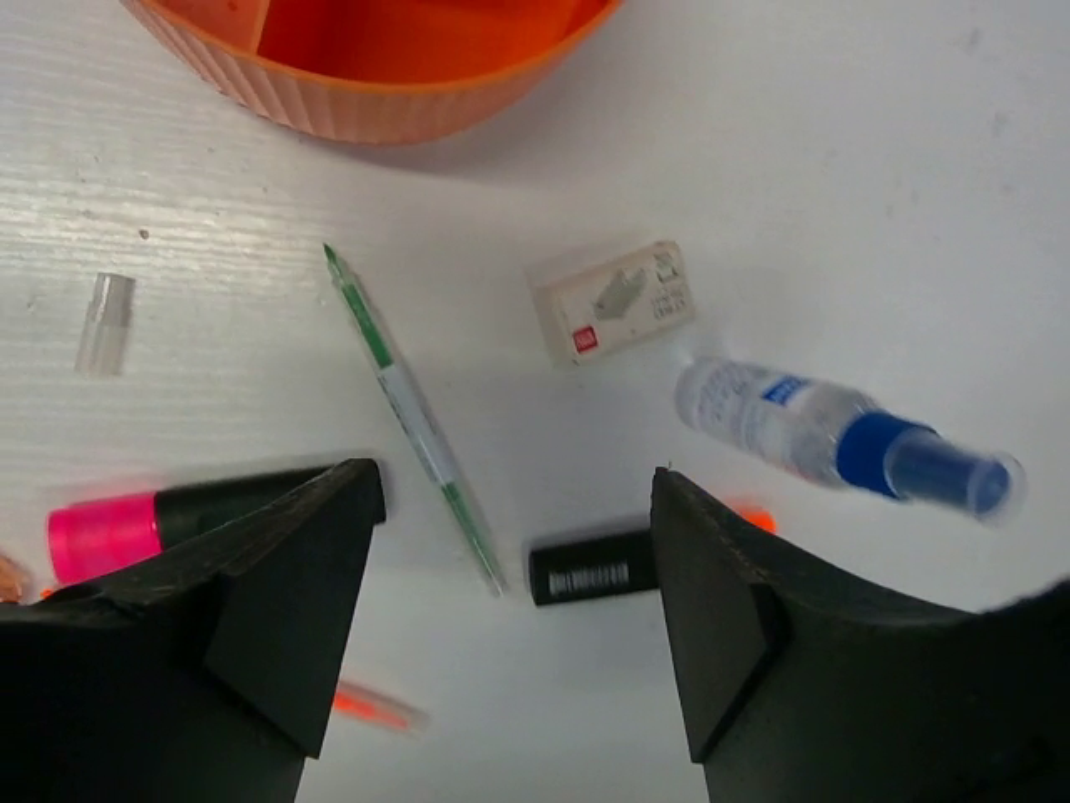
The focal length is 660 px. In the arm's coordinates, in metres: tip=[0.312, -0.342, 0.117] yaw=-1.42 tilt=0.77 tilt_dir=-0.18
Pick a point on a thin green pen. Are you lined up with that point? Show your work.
Thin green pen: pixel (395, 380)
Spot straight below the gripper: (439, 409)
Gap right in the picture ≈ -0.015 m
Gap up in the picture ≈ 0.011 m
Picture right, in the arm's axes = (cos(yaw), sin(yaw)) = (cos(-1.42), sin(-1.42)) = (0.150, -0.989)
Picture up, in the arm's axes = (-sin(yaw), cos(yaw)) = (0.989, 0.150)
Move = gap right · picture right + gap up · picture up = -0.015 · (0.150, -0.989) + 0.011 · (0.989, 0.150) = (0.009, 0.016) m
Goal = tip + move = (0.312, -0.342) + (0.009, 0.016) = (0.321, -0.326) m
Length of the move = √(0.009² + 0.016²) = 0.018 m
Lined up (within 0.02 m)? 0.018 < 0.02, so yes
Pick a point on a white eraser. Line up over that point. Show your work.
White eraser: pixel (596, 310)
Spot straight below the gripper: (439, 409)
Gap right in the picture ≈ 0.053 m
Gap up in the picture ≈ 0.037 m
Picture right, in the arm's axes = (cos(yaw), sin(yaw)) = (cos(-1.42), sin(-1.42)) = (0.150, -0.989)
Picture up, in the arm's axes = (-sin(yaw), cos(yaw)) = (0.989, 0.150)
Move = gap right · picture right + gap up · picture up = 0.053 · (0.150, -0.989) + 0.037 · (0.989, 0.150) = (0.045, -0.047) m
Goal = tip + move = (0.312, -0.342) + (0.045, -0.047) = (0.357, -0.389) m
Length of the move = √(0.045² + (-0.047)²) = 0.065 m
Lined up before moving (within 0.02 m)? 0.065 ≥ 0.02, so no
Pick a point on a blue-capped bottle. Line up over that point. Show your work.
Blue-capped bottle: pixel (823, 430)
Spot straight below the gripper: (439, 409)
Gap right in the picture ≈ 0.096 m
Gap up in the picture ≈ 0.005 m (measured parallel to the ground, though from here the point appears below the landing spot)
Picture right, in the arm's axes = (cos(yaw), sin(yaw)) = (cos(-1.42), sin(-1.42)) = (0.150, -0.989)
Picture up, in the arm's axes = (-sin(yaw), cos(yaw)) = (0.989, 0.150)
Move = gap right · picture right + gap up · picture up = 0.096 · (0.150, -0.989) + 0.005 · (0.989, 0.150) = (0.019, -0.094) m
Goal = tip + move = (0.312, -0.342) + (0.019, -0.094) = (0.331, -0.436) m
Length of the move = √(0.019² + (-0.094)²) = 0.096 m
Lined up before moving (within 0.02 m)? 0.096 ≥ 0.02, so no
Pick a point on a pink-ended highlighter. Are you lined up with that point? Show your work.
Pink-ended highlighter: pixel (102, 536)
Spot straight below the gripper: (439, 409)
Gap right in the picture ≈ -0.110 m
Gap up in the picture ≈ -0.034 m
Picture right, in the arm's axes = (cos(yaw), sin(yaw)) = (cos(-1.42), sin(-1.42)) = (0.150, -0.989)
Picture up, in the arm's axes = (-sin(yaw), cos(yaw)) = (0.989, 0.150)
Move = gap right · picture right + gap up · picture up = -0.110 · (0.150, -0.989) + (-0.034) · (0.989, 0.150) = (-0.050, 0.104) m
Goal = tip + move = (0.312, -0.342) + (-0.050, 0.104) = (0.262, -0.238) m
Length of the move = √((-0.050)² + 0.104²) = 0.115 m
Lined up (within 0.02 m)? 0.115 ≥ 0.02, so no
